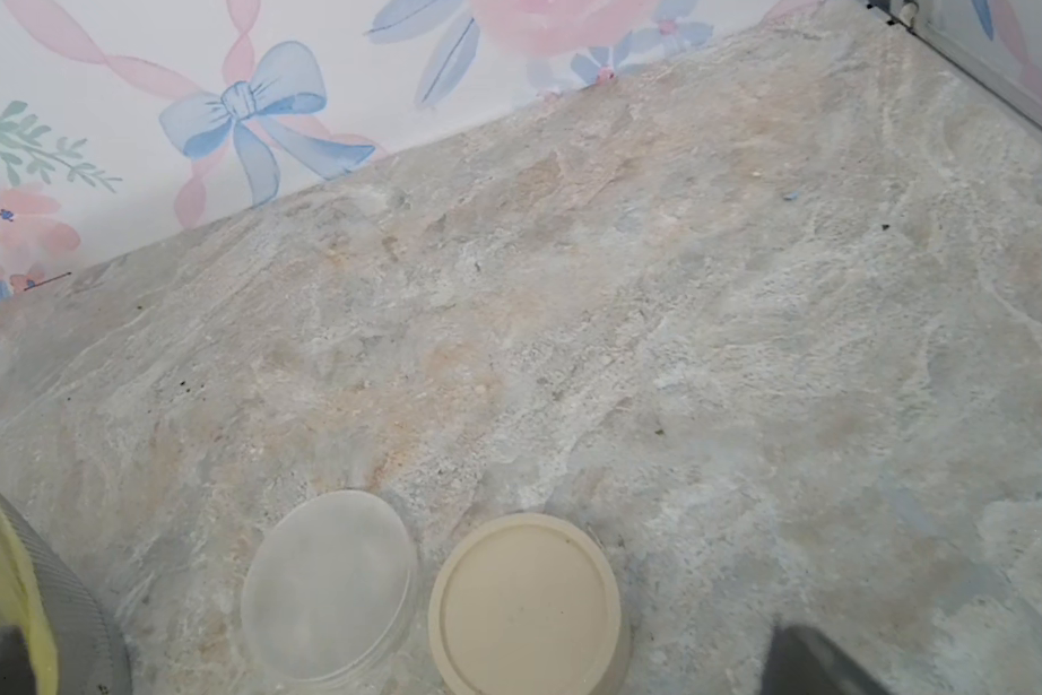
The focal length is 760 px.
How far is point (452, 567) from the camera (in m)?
0.329
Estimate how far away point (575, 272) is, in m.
0.459
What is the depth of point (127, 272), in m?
0.645
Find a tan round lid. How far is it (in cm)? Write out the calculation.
Location: (526, 596)
Opposite edges: (435, 659), (618, 598)
Apparent span = √((618 - 435)² + (659 - 598)²) = 193 px
Real span ≈ 7.7 cm
Depth = focal length × real span / apparent span = 760 × 7.7 / 193 = 30.3 cm
